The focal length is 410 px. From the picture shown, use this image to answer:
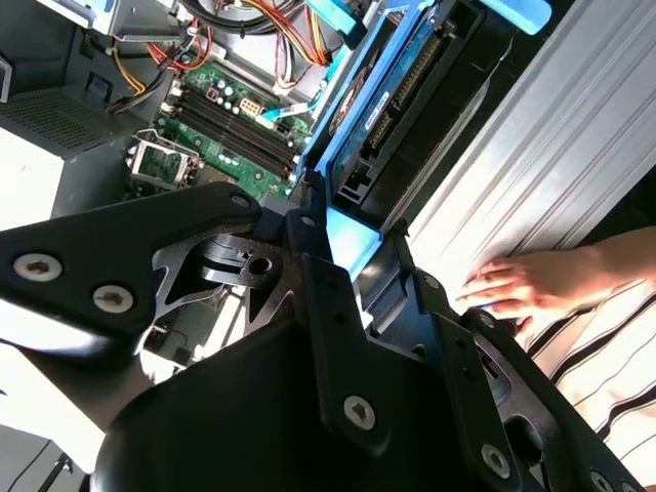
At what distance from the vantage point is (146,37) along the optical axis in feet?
1.03

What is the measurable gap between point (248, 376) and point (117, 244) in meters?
0.04

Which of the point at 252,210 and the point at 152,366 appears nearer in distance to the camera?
the point at 252,210

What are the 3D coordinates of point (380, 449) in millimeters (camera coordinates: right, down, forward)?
(8, 31, 61)

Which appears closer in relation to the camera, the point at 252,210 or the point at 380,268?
the point at 252,210

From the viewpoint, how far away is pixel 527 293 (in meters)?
0.47

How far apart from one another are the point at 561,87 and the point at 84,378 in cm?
48.8

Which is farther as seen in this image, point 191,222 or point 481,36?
point 481,36

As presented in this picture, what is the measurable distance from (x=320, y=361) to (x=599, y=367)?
26.88 inches

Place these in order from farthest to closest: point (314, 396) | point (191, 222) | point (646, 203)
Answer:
point (646, 203), point (191, 222), point (314, 396)

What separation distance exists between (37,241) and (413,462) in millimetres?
74

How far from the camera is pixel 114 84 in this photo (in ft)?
1.43

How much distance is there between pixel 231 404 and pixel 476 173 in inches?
17.88

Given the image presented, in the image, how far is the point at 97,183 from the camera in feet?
1.32

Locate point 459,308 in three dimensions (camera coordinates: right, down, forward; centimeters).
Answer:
(17.4, 8.4, 52.8)

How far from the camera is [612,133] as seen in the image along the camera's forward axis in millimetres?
433

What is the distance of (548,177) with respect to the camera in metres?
0.46

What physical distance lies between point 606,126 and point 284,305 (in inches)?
18.83

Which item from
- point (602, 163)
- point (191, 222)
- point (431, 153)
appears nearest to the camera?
point (191, 222)

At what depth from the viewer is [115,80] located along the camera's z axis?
433 millimetres

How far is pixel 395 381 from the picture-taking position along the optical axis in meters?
0.08

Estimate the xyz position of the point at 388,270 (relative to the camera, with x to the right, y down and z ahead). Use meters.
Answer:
(0.022, 0.009, 0.140)

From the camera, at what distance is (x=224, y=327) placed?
0.48m
